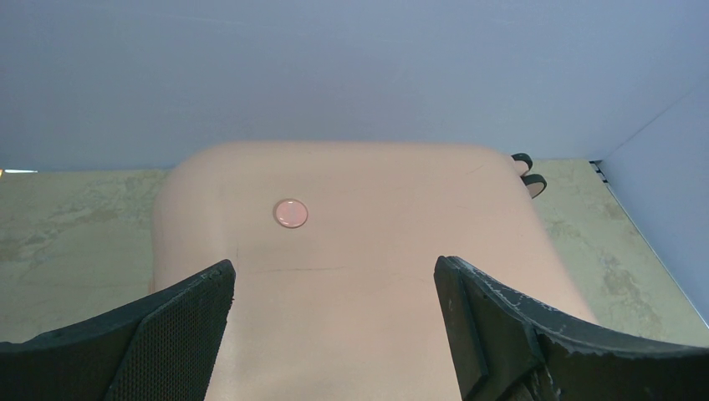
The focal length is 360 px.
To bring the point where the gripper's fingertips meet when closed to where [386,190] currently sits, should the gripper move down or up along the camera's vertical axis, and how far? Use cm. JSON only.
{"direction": "up", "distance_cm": 3.5}

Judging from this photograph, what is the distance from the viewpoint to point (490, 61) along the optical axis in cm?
54.3

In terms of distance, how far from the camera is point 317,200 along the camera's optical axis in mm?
306

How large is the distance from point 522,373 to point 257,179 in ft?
0.86

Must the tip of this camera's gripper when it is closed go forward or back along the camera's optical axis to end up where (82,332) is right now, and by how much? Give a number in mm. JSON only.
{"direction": "back", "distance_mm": 73}

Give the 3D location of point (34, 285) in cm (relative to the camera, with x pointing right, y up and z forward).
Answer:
(-37.8, -9.7, 41.6)

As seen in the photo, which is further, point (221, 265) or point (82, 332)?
point (221, 265)

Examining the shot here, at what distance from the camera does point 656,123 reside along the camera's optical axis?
2.566 feet

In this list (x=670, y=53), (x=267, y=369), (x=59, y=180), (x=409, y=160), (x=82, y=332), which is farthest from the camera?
(x=670, y=53)

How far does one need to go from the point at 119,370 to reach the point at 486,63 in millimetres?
584

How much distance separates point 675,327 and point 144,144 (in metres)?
0.94

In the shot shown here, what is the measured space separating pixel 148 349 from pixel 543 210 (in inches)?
30.13

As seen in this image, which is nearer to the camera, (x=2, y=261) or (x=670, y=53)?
(x=2, y=261)

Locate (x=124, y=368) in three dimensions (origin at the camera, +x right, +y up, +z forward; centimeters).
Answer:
(-4.9, -3.5, 7.4)

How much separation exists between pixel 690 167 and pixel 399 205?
76.0 centimetres

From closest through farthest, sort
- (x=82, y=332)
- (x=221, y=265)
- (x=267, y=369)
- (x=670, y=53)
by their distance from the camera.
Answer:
(x=82, y=332) < (x=221, y=265) < (x=267, y=369) < (x=670, y=53)

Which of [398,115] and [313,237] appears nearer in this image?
[313,237]

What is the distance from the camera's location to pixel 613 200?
2.644 ft

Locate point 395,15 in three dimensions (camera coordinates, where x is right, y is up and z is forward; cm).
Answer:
(4.4, 23.2, 44.7)

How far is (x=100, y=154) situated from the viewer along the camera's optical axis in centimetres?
50.1

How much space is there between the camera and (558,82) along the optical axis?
61.7cm

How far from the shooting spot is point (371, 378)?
9.53 inches

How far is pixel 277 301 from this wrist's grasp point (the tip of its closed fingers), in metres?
0.12

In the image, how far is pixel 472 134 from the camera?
67.9 centimetres

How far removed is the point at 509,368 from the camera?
0.08 m

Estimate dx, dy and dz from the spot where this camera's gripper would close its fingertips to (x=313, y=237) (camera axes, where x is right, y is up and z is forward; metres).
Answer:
(-0.029, -0.004, 0.138)

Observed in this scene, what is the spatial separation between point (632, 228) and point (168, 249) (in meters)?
0.89
